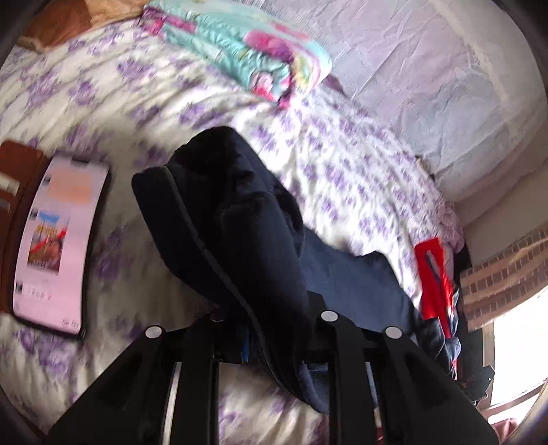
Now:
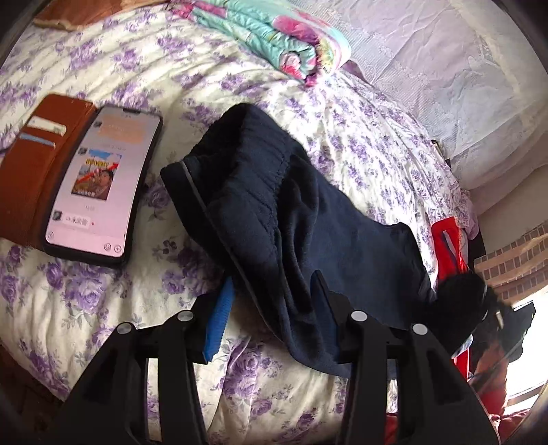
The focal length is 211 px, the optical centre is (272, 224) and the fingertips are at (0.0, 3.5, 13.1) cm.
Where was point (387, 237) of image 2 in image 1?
[361, 270]
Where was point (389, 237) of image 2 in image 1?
[364, 269]
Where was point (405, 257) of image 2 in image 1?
[383, 287]
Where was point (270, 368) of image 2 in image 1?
[235, 422]
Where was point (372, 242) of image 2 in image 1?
[347, 277]
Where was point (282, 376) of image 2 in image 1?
[248, 427]
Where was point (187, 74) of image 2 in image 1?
[143, 108]
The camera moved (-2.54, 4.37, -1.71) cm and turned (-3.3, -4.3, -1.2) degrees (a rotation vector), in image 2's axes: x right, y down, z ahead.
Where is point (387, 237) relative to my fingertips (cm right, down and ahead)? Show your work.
Same point in image 1: (361, 270)
Lens distortion: too large to triangulate
Depth ≈ 28.2 cm
Right of the camera ≈ 17.2 cm
Down from the camera ≈ 1.9 cm
Offset = (right, down, depth) − fingertips = (17.2, 1.9, 28.2) − (0.0, 3.5, 13.1) = (17.2, -1.6, 15.1) cm
Between the fingers? no
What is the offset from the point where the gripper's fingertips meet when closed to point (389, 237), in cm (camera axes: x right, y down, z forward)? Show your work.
Same point in image 1: (364, 269)
Lens distortion: too large to triangulate
Depth ≈ 28.4 cm
Right of the camera ≈ 17.7 cm
Down from the camera ≈ 1.9 cm
Offset = (right, down, depth) − fingertips = (17.7, 1.9, 28.4) − (0.0, 3.5, 13.1) = (17.7, -1.6, 15.3) cm
Between the fingers? no
